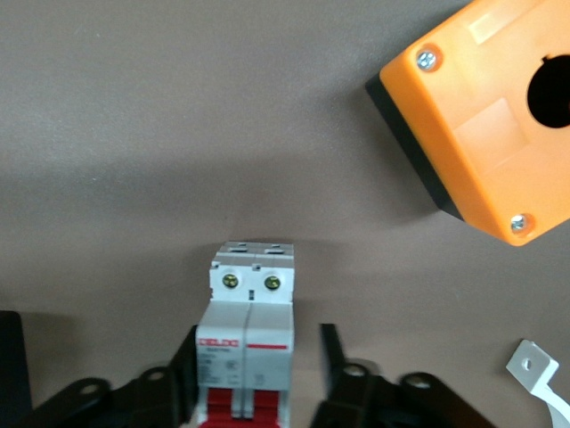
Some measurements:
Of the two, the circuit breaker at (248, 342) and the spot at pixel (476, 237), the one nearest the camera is the circuit breaker at (248, 342).
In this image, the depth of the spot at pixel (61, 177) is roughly 7.2 inches.
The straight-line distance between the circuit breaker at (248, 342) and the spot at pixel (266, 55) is 5.1 inches.
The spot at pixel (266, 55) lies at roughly 6.6 inches from the camera.
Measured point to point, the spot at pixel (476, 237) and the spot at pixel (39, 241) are 9.4 inches apart.
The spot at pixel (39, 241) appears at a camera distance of 7.5 inches.
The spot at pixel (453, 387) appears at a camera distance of 8.0 inches.
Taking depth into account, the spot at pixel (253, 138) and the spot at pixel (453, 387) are 7.3 inches apart.
